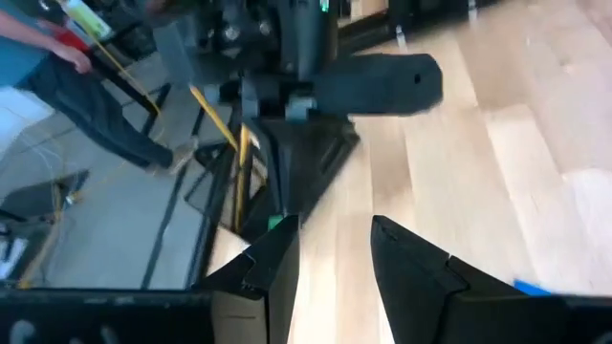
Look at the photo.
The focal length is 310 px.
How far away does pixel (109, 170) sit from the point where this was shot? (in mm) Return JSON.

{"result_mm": 2659}

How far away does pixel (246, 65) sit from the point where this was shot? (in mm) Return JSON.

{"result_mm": 171}

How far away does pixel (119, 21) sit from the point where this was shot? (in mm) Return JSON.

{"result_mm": 1877}

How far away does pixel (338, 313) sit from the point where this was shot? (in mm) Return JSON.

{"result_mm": 325}

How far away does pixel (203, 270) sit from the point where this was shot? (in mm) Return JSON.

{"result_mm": 428}

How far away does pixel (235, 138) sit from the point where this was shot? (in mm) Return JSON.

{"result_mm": 392}

